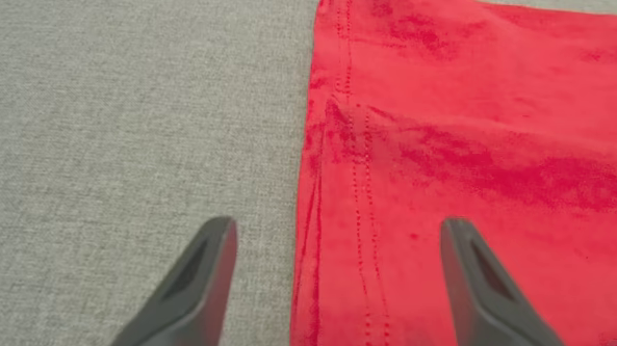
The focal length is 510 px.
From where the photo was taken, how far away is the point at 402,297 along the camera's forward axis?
0.451 feet

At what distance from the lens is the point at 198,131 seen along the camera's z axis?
0.654 ft

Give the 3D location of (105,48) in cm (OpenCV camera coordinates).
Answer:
(-9.4, -5.8, 24.1)

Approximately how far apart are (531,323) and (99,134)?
0.558 feet

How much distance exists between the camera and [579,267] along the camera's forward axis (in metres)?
0.151

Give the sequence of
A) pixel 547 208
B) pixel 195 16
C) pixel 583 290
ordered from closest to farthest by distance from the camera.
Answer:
pixel 583 290 < pixel 547 208 < pixel 195 16

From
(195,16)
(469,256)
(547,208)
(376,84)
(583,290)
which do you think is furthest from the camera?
(195,16)

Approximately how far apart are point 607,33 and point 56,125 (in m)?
0.263

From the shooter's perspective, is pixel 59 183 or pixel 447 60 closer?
pixel 59 183

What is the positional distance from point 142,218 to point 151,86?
7.4cm

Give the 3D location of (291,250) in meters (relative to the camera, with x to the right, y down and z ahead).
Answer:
(-0.005, 0.025, 0.161)

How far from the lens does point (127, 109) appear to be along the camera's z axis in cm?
20.7

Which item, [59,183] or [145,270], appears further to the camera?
[59,183]

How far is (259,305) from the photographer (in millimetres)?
147

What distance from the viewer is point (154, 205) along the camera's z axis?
17.2 centimetres

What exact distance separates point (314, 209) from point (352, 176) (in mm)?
18

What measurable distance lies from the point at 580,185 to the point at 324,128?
91 millimetres

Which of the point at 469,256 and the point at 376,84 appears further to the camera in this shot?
the point at 376,84

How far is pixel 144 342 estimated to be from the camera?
73 millimetres

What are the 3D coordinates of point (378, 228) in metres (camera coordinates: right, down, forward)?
(0.022, 0.017, 0.157)

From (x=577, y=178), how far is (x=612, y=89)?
85 millimetres

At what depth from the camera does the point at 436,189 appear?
16.8 centimetres

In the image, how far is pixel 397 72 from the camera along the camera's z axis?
0.226 meters
